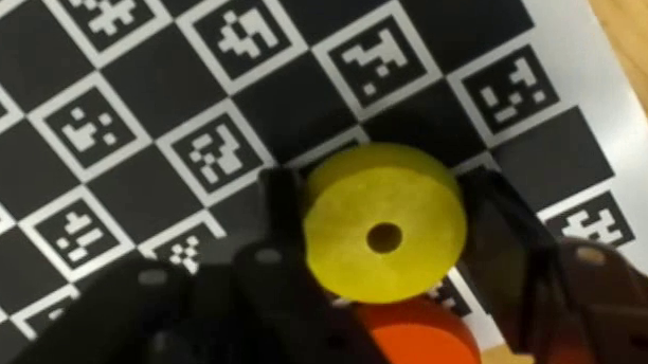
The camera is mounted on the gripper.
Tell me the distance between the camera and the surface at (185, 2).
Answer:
15.1 centimetres
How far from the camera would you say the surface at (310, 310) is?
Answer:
10.6 centimetres
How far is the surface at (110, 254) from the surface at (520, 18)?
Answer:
10.5 centimetres
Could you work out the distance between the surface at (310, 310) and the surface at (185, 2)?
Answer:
7.4 centimetres
